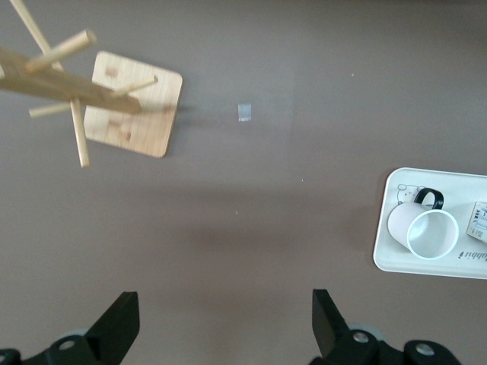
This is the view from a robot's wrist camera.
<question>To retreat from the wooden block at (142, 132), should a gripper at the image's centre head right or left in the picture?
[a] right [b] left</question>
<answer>a</answer>
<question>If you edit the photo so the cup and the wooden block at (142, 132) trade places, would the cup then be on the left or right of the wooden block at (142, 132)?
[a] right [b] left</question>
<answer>b</answer>
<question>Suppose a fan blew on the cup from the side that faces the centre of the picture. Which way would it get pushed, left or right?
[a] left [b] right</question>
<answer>b</answer>
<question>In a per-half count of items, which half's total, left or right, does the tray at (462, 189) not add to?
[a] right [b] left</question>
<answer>b</answer>
